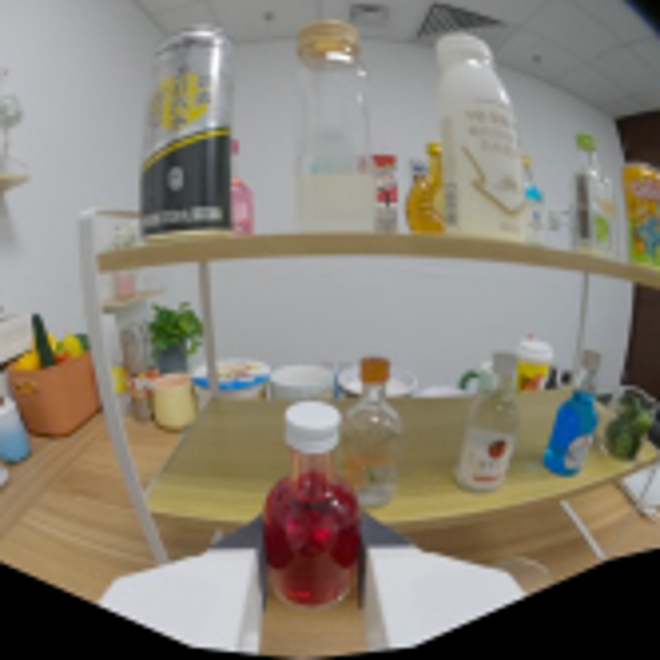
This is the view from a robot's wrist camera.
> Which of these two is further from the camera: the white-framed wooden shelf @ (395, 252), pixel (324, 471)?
the white-framed wooden shelf @ (395, 252)
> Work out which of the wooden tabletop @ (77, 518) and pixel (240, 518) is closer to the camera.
pixel (240, 518)
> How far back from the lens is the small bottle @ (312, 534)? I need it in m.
roughly 0.097 metres
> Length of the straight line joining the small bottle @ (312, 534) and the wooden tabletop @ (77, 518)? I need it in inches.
roughly 17.6 inches
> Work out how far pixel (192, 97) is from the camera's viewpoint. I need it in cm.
roughly 14.7 centimetres
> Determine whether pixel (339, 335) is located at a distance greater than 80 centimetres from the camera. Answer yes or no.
yes
